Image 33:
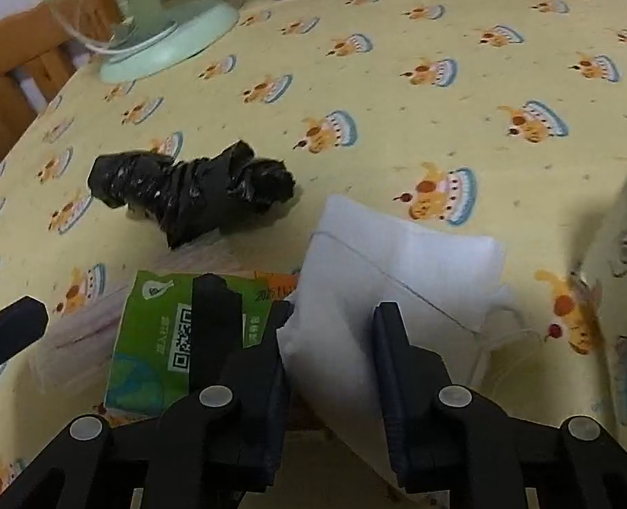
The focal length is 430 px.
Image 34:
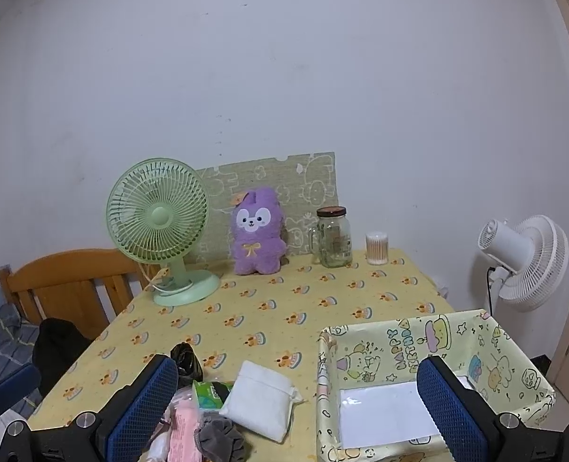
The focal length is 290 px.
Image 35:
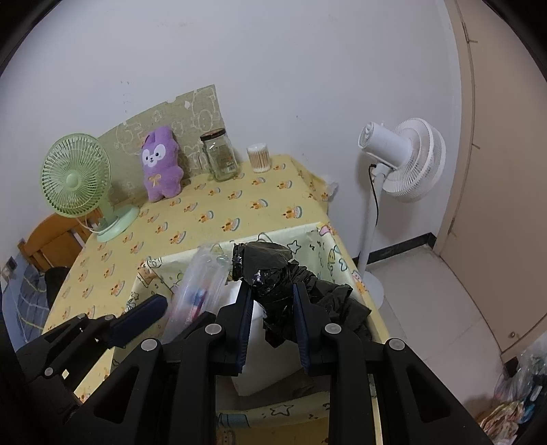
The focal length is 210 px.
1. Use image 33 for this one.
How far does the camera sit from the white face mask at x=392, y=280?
13.4 centimeters
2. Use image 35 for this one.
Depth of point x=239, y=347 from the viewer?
7.3 centimeters
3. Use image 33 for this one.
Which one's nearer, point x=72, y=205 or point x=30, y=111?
Point x=72, y=205
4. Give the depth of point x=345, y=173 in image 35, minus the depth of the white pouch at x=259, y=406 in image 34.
48.2 centimeters
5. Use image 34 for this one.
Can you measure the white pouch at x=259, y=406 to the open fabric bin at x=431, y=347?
20.7 centimeters
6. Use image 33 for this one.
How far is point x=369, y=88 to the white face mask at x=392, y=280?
17.1 centimeters
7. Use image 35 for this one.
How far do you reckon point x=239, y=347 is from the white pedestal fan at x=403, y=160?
66.1 centimeters
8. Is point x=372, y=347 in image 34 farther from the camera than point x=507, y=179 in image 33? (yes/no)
Yes
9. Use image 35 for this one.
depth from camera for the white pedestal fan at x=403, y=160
51.6 centimeters
